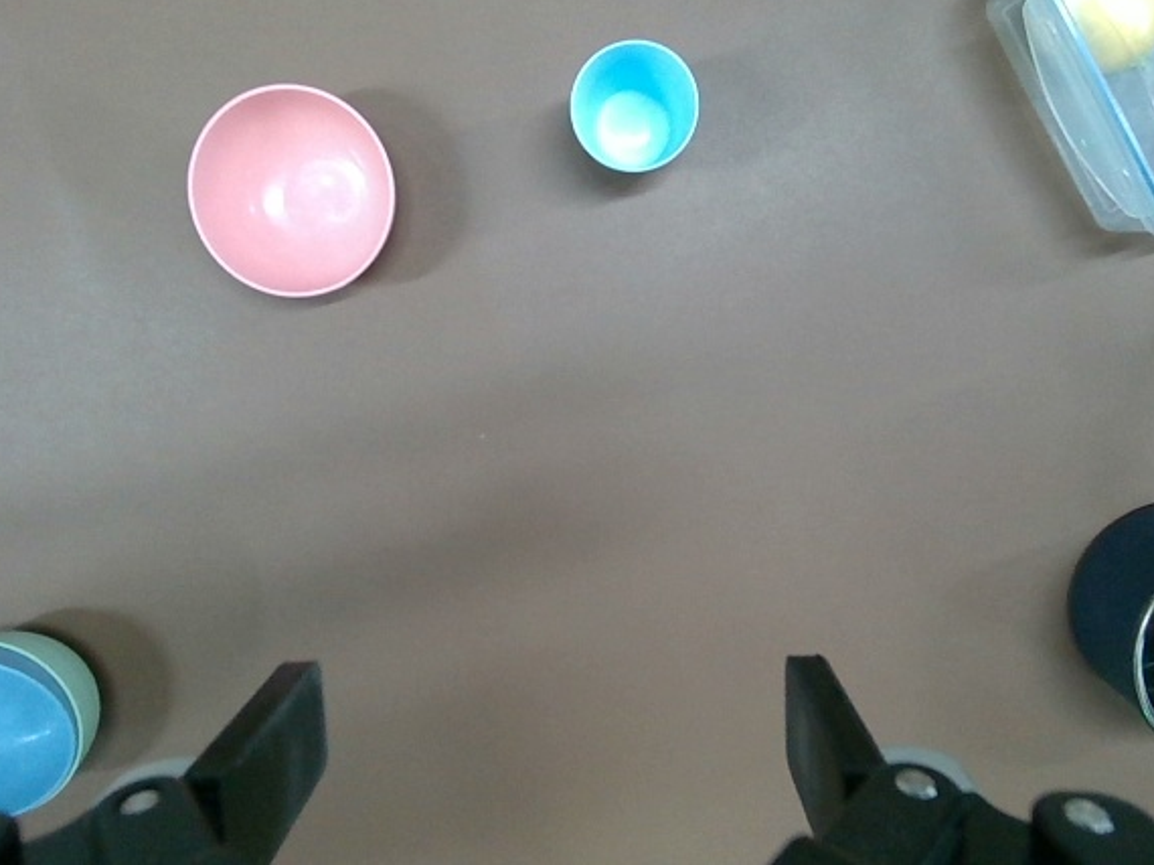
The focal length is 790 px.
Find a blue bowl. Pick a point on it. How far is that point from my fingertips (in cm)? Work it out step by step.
Where the fingertips would meet: pixel (558, 667), depth ≈ 16.4 cm
Blue bowl: pixel (634, 100), depth ≈ 54.3 cm
Forward = object depth - fingertip depth = 54.3 - 16.4 = 37.9 cm
Right of the fingertips ≈ 2.8 cm
Down from the fingertips ≈ -25.5 cm
Straight-line distance = √(forward² + right² + down²) = √(37.9² + 2.8² + (-25.5)²) = 45.8 cm
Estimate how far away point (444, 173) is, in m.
0.555
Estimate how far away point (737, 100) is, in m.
0.544
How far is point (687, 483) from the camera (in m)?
0.584
